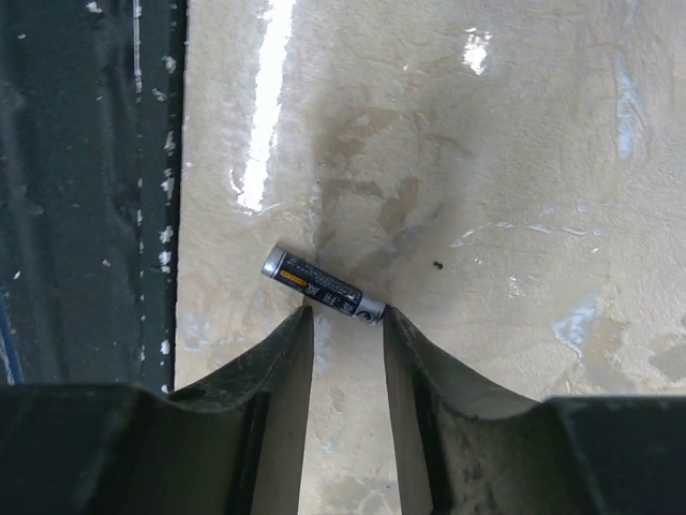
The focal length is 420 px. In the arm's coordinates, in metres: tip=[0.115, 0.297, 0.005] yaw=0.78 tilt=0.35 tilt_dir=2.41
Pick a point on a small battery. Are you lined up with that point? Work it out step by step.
Small battery: at (292, 270)
Where the gripper would land: (347, 314)
Offset right in the image ≈ -0.018 m
Offset up in the image ≈ 0.019 m
Image right, in the arm's axes = (cos(yaw), sin(yaw)) = (cos(0.78), sin(0.78)) = (0.711, 0.703)
Image up, in the arm's axes = (-sin(yaw), cos(yaw)) = (-0.703, 0.711)
Move = offset right · image right + offset up · image up = -0.018 · (0.711, 0.703) + 0.019 · (-0.703, 0.711) = (-0.026, 0.001) m
Target = tip + move = (0.115, 0.297) + (-0.026, 0.001) = (0.089, 0.298) m
Distance to move = √((-0.026)² + 0.001²) = 0.026 m
Lined up (within 0.02 m)? 0.026 ≥ 0.02, so no
